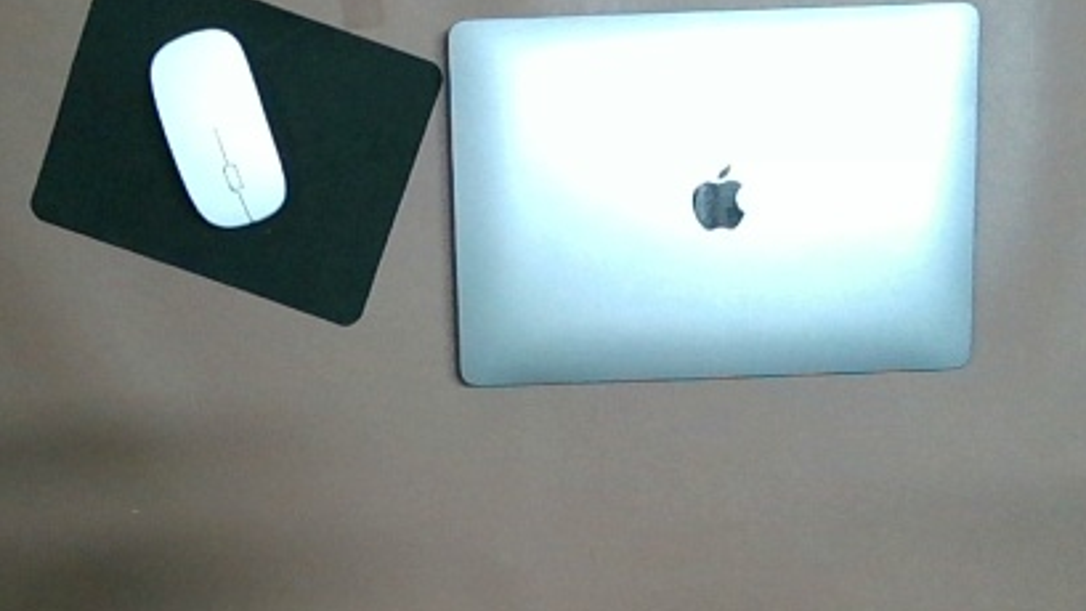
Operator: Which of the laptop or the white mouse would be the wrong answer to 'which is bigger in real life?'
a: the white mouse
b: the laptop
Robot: a
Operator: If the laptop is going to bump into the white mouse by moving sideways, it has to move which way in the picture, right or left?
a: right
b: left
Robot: b
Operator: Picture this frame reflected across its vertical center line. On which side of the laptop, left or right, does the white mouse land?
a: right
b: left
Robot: a
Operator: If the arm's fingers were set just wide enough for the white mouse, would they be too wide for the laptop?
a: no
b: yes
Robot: a
